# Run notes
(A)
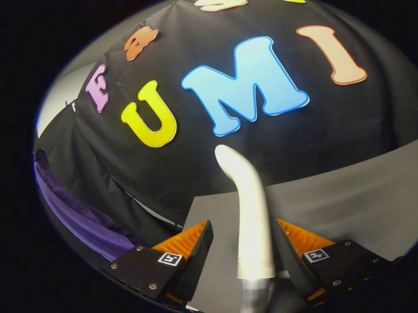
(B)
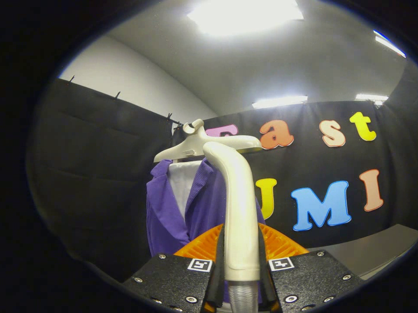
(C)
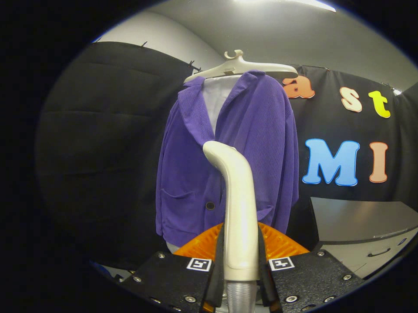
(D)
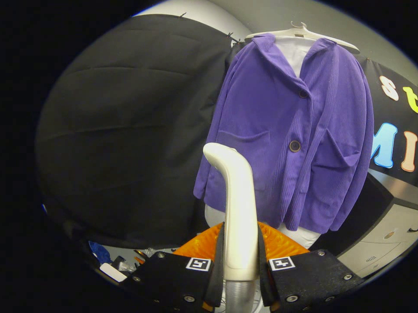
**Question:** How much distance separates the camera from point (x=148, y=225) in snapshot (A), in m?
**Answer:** 0.714

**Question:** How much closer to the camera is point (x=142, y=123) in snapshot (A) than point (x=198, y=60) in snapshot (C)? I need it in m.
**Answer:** 1.323

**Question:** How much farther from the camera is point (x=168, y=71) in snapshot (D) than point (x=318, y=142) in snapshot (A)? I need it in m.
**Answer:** 0.279

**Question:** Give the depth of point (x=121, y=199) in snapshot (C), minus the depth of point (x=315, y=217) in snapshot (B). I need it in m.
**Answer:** 0.184

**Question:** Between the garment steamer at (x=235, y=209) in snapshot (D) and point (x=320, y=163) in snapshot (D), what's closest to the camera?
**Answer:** garment steamer at (x=235, y=209) in snapshot (D)

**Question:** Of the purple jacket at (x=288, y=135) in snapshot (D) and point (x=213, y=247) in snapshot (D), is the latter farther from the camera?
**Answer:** No.

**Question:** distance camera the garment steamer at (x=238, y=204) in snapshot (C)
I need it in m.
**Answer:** 0.120

